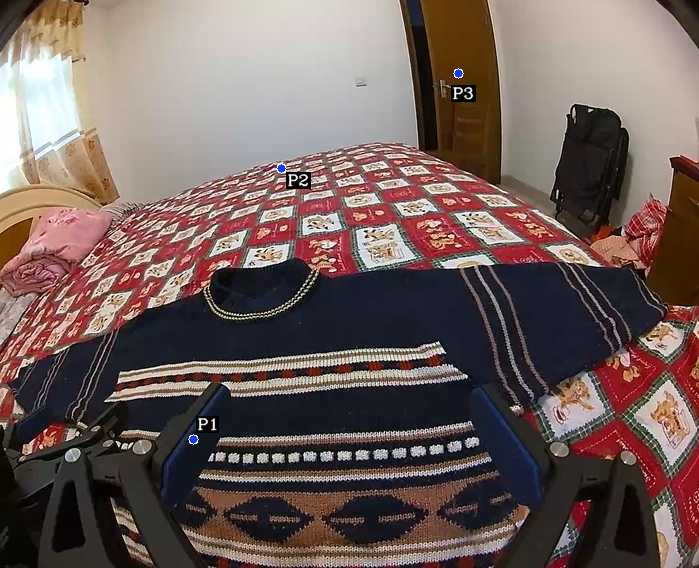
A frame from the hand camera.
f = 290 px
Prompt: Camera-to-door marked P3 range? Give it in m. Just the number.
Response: 1.73

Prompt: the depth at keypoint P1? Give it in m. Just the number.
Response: 0.07

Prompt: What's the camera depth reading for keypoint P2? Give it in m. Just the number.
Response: 1.18

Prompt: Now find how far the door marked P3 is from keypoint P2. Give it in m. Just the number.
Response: 1.74

